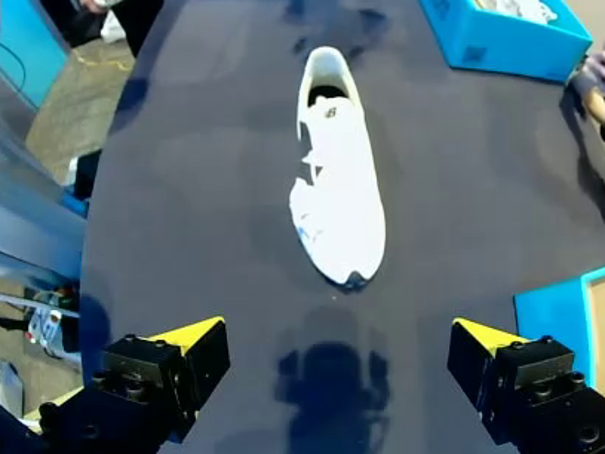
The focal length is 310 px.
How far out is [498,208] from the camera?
0.385 meters

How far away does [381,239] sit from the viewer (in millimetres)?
339

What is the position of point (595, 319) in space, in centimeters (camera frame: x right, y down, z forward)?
(44.4, 15.6, 30.7)

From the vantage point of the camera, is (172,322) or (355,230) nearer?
(355,230)

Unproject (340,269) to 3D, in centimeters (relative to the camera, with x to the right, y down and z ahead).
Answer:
(4.0, 4.5, 33.0)

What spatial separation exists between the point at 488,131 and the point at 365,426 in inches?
18.59

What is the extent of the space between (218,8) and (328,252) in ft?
2.069

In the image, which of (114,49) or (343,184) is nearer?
(343,184)

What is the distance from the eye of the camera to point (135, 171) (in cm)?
45.7

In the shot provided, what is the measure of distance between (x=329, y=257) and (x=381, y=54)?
1.283ft

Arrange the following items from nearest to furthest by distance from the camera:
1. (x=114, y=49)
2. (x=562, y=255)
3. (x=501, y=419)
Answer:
(x=501, y=419)
(x=562, y=255)
(x=114, y=49)

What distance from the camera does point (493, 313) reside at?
1.128 ft

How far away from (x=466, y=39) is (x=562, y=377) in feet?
1.746

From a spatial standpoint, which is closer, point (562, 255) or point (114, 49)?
point (562, 255)

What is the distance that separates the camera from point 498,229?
37.6 centimetres

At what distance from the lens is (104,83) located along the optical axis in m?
1.629

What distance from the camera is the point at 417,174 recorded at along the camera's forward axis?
1.349 ft

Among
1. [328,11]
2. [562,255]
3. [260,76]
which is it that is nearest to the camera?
[562,255]

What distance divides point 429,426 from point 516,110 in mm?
528

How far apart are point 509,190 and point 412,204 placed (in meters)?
0.161

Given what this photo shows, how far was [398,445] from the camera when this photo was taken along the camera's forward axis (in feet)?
1.009

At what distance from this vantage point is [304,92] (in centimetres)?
37.5

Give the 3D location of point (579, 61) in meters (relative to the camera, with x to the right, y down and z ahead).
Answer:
(0.552, -0.335, 0.377)
